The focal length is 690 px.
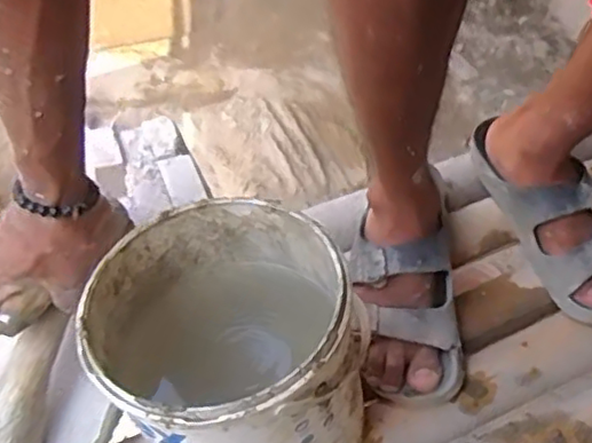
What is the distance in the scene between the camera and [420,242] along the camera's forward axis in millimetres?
625

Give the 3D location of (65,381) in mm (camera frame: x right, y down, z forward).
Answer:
(-195, 140, 610)

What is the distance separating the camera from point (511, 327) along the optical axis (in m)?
0.666

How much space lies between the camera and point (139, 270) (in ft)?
1.781

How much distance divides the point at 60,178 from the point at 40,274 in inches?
3.34

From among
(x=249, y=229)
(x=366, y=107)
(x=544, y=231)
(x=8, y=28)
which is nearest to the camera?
(x=8, y=28)

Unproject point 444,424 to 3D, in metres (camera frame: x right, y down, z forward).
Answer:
(0.134, 0.182, 0.591)

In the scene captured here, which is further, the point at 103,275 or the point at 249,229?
the point at 249,229

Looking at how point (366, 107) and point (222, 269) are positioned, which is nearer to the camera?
point (366, 107)

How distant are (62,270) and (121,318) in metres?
0.058

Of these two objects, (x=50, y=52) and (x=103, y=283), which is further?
(x=103, y=283)

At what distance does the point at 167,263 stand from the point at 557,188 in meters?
0.373

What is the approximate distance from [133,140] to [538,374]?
1.883 ft

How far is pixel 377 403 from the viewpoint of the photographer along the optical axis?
60.1 centimetres

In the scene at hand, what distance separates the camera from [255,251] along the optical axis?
1.904 ft

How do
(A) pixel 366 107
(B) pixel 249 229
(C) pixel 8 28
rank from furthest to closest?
(B) pixel 249 229, (A) pixel 366 107, (C) pixel 8 28

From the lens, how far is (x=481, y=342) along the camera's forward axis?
65.9cm

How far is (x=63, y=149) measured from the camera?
0.496 metres

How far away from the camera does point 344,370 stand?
46.3 cm

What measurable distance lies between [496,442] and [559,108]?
0.307 meters

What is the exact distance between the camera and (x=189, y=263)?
1.884ft

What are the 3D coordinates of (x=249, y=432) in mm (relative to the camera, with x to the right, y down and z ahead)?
(-29, 134, 431)

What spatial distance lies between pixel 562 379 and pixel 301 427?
0.288 meters
